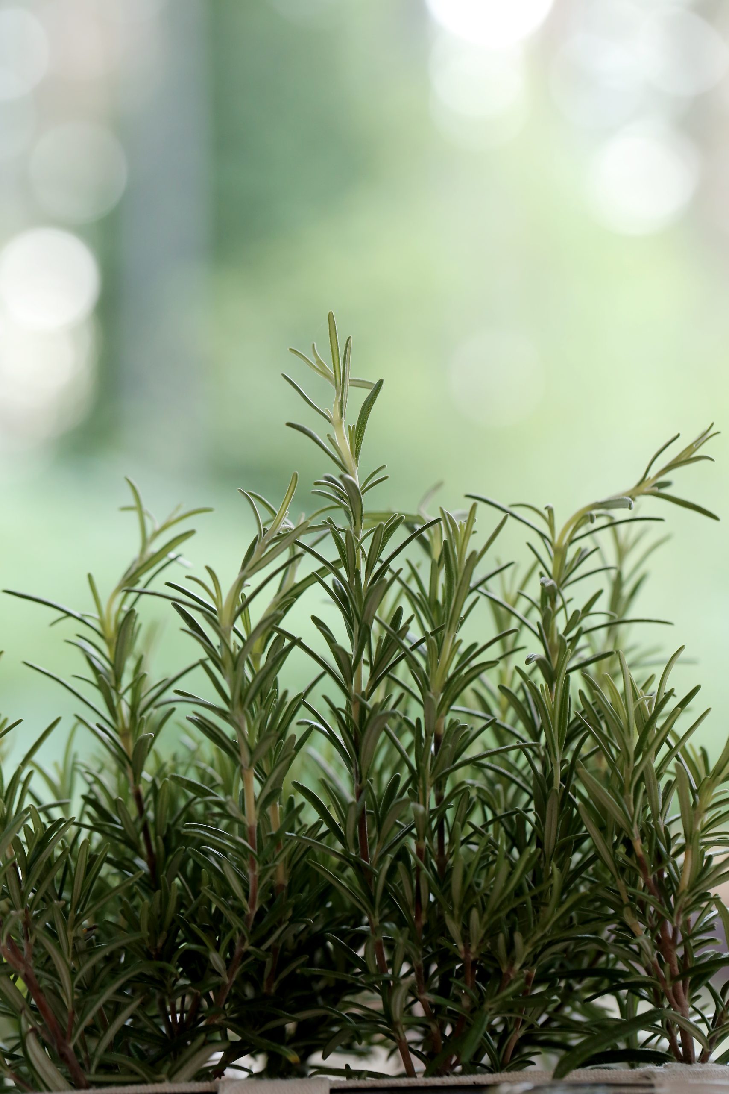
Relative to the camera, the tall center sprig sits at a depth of 0.258 meters.
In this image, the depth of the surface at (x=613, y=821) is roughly 0.263 meters.
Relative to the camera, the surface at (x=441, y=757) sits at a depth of 0.263 meters.
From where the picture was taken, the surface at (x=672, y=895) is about 0.268 meters away.
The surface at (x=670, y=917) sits 0.259 meters from the camera.
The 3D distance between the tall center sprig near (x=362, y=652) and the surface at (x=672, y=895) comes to 0.097 meters.
